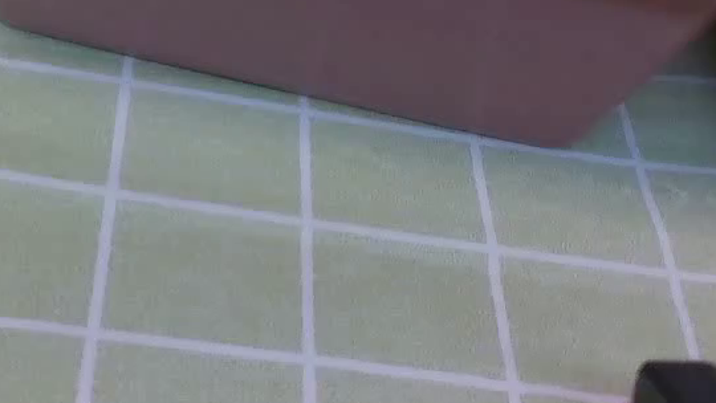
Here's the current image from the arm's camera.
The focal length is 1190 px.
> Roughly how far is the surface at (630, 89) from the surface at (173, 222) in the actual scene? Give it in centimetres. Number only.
11.7
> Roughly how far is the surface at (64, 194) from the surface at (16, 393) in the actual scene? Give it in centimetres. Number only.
5.4
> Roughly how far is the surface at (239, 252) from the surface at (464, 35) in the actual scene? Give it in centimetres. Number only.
7.4
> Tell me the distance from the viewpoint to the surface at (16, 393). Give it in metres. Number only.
0.236
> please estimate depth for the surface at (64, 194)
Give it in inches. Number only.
10.7
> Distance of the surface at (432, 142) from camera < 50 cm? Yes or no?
Yes.
